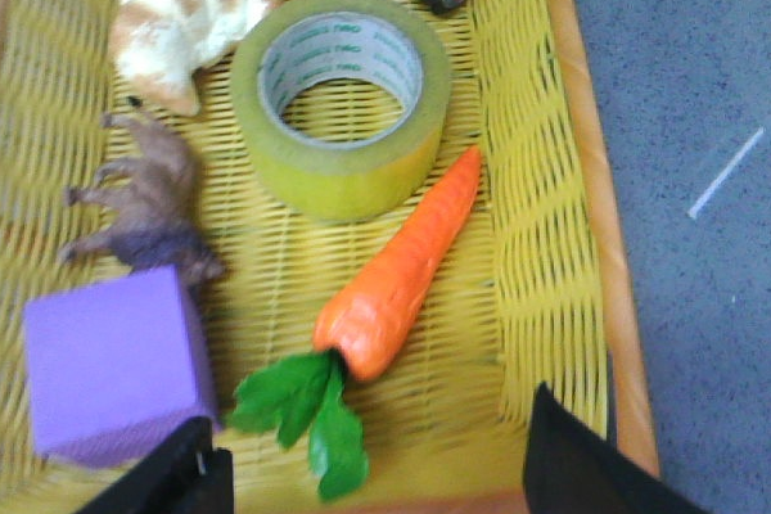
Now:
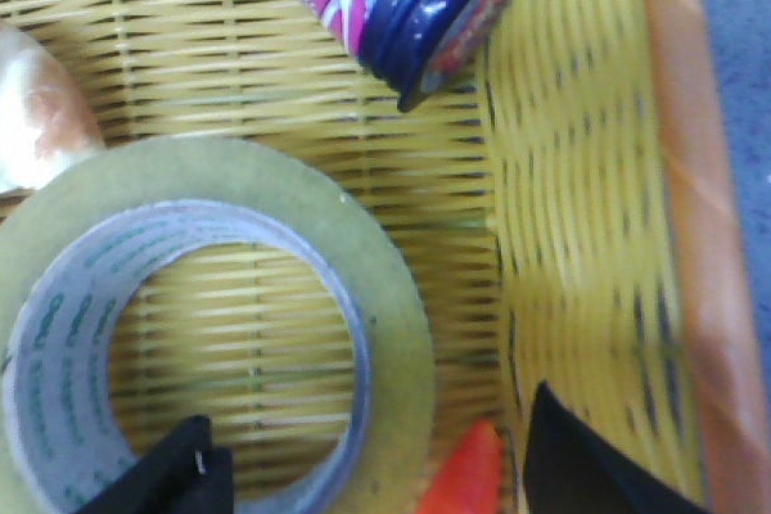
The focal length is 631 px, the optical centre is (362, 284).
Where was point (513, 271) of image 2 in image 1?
[487, 88]
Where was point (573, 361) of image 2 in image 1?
[515, 101]
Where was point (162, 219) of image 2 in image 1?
[328, 22]
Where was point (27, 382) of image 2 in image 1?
[265, 82]
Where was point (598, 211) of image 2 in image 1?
[523, 29]
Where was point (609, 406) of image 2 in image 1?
[531, 106]
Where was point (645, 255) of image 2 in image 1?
[541, 32]
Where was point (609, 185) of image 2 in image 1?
[527, 16]
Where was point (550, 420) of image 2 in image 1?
on the gripper
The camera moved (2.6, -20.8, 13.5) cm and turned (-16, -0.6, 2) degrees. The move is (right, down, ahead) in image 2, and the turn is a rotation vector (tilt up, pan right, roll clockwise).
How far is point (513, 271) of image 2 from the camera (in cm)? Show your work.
In image 1: (487, 88)
Lens distortion: small
With the camera's turn undone = (487, 88) rotated by (16, 0.6, -2) degrees = (501, -136)
Disparity in y = -136 − 271 = -407 px
Pixels from centre = -136 − 284 = -420 px
Depth = (focal length × move down − pixels from centre × move ahead) ÷ disparity = (631 × (-20.8) − (-420) × 13.5) ÷ (-407) = (-13124.8 − (-5670)) ÷ (-407) = -7454.8 ÷ (-407) = 18.3 cm
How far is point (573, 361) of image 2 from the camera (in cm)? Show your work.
In image 1: (515, 101)
Lens distortion: small
With the camera's turn undone = (515, 101) rotated by (16, 0.6, -2) degrees = (533, -120)
Disparity in y = -120 − 361 = -481 px
Pixels from centre = -120 − 284 = -404 px
Depth = (focal length × move down − pixels from centre × move ahead) ÷ disparity = (631 × (-20.8) − (-404) × 13.5) ÷ (-481) = (-13124.8 − (-5454)) ÷ (-481) = -7670.8 ÷ (-481) = 15.9 cm
